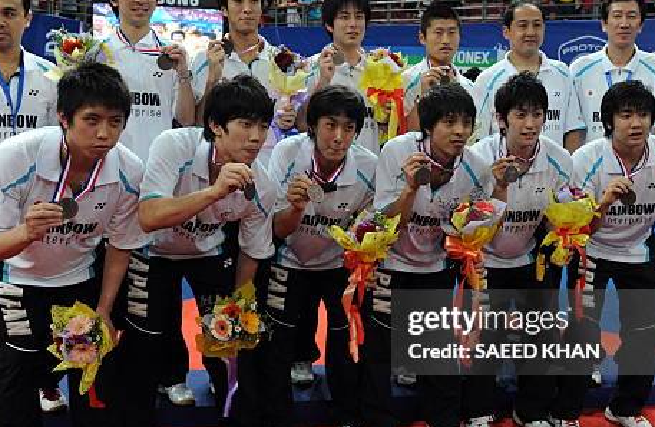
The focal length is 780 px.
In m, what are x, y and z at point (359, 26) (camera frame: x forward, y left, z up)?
(3.85, -0.15, 0.91)

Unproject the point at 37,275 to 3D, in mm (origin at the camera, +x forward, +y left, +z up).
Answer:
(2756, 1032, -222)

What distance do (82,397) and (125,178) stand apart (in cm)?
82

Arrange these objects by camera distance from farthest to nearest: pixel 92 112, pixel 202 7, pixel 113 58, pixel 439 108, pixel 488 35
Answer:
pixel 202 7 > pixel 488 35 > pixel 113 58 > pixel 439 108 > pixel 92 112

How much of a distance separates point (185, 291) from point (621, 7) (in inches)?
138

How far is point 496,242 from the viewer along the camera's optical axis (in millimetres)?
3444

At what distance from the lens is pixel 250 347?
9.87ft

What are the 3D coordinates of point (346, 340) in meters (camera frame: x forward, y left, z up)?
(3.39, -0.08, -0.55)

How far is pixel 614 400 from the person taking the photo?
12.1 ft

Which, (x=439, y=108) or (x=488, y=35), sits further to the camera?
(x=488, y=35)

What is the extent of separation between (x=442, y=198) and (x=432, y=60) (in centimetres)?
113

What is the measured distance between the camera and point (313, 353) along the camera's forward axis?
387cm

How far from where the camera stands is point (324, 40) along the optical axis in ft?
49.1

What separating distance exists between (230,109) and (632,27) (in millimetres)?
2428

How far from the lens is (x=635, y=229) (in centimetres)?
349

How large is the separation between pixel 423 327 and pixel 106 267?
1.35m

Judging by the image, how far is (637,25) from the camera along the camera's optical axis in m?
4.15

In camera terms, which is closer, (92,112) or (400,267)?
(92,112)

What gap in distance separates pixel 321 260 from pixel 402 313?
0.41 meters

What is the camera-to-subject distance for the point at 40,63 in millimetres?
3338

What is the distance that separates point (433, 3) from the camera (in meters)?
4.07

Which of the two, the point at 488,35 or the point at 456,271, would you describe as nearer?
the point at 456,271

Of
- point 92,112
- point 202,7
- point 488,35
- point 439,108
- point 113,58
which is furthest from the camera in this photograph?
point 202,7
